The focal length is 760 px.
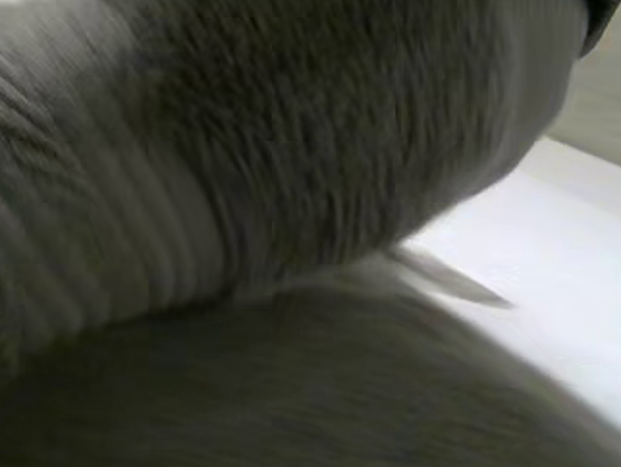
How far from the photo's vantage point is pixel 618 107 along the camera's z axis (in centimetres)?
64.1

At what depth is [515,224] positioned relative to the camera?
0.41 m

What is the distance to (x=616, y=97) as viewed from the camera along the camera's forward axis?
64.1 cm

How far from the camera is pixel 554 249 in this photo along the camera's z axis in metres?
0.38

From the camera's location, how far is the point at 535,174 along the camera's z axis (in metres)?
0.53

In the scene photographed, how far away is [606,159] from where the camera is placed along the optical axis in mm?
649

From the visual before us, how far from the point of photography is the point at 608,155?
648 millimetres
